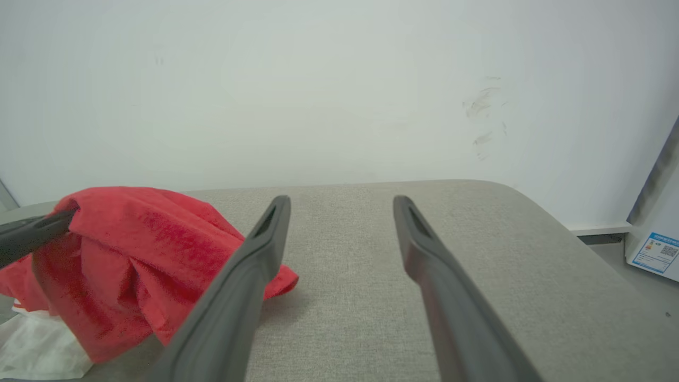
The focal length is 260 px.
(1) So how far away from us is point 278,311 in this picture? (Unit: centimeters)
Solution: 25.1
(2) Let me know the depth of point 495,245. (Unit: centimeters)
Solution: 32.3
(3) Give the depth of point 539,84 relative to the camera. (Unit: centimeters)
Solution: 57.0
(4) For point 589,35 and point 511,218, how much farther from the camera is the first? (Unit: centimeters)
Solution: 14.9
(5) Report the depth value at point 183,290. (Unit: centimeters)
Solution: 19.3
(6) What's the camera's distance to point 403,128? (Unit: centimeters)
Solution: 62.3
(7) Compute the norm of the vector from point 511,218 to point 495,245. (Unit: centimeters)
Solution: 7.9
